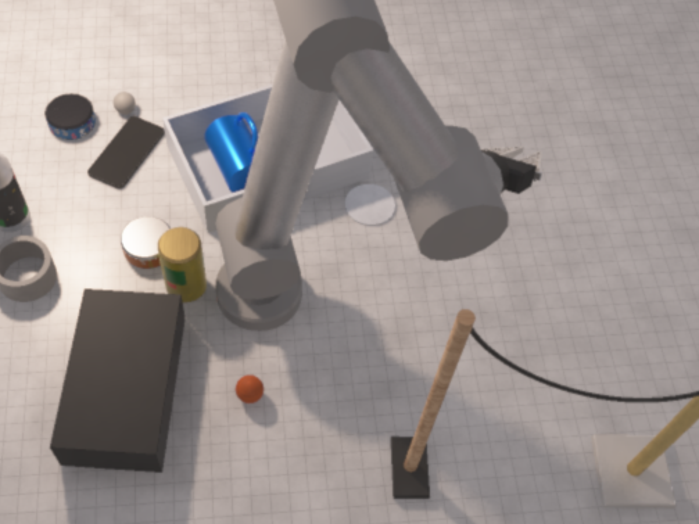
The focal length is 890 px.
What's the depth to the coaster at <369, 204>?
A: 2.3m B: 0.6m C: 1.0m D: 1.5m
D
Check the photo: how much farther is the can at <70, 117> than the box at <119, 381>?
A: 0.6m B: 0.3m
B
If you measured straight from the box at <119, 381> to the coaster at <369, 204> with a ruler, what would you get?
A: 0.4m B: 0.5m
B
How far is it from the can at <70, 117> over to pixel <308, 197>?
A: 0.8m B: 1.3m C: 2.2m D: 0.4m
D
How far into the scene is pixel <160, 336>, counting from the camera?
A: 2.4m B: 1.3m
B
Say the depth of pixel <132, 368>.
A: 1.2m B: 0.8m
A
